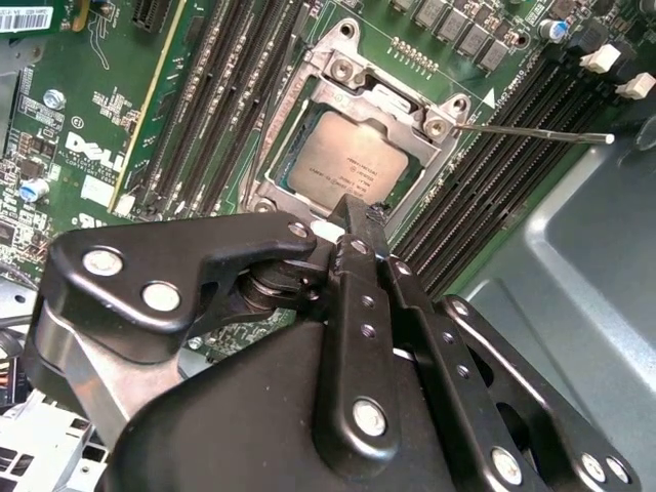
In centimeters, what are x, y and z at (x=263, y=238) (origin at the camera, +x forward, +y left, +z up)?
(10.0, 1.5, 0.1)

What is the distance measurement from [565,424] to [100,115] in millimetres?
195

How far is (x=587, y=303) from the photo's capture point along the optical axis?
152 millimetres

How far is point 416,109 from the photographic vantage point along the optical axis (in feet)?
0.562

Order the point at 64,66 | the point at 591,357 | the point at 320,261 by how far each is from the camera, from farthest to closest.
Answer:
the point at 64,66, the point at 591,357, the point at 320,261

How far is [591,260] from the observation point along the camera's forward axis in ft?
0.534

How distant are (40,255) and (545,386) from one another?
0.229 metres

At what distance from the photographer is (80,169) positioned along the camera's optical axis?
0.602 ft

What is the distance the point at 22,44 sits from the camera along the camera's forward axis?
0.419ft

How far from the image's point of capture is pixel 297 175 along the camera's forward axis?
0.178m

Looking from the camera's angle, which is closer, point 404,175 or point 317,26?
point 317,26

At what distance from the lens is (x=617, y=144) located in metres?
0.176

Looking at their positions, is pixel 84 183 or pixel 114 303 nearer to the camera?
pixel 114 303

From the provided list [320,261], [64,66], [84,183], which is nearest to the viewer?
[320,261]

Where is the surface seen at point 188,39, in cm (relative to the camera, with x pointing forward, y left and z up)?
(14.2, 4.9, 7.2)

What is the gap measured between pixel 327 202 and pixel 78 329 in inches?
5.09

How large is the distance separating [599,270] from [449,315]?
8.3 cm

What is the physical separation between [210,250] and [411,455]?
0.179ft

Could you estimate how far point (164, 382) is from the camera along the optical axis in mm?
67

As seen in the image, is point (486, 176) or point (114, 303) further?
point (486, 176)

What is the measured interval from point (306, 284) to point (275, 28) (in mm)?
104

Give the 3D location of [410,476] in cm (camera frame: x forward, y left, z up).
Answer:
(6.4, -1.3, -3.7)

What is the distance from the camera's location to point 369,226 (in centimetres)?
14.6
